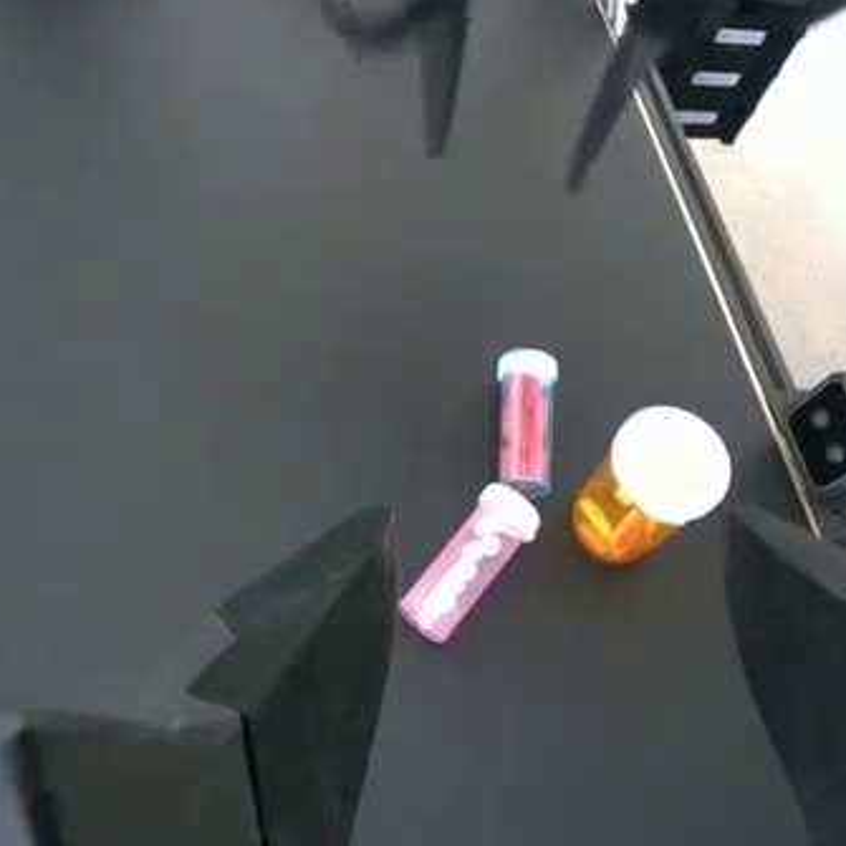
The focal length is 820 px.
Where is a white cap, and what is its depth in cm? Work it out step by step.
Location: (670, 455)
Opposite edges: (628, 419), (715, 507)
Size in pixels = sqrt((715 - 628)^2 + (507 - 419)^2) = 124 px
Real size: about 4.5 cm
Depth = focal length * real size / size in pixels = 820 * 4.5 / 124 = 29.8 cm
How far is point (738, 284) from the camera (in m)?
0.45
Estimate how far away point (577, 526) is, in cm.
35.1
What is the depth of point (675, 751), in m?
0.32
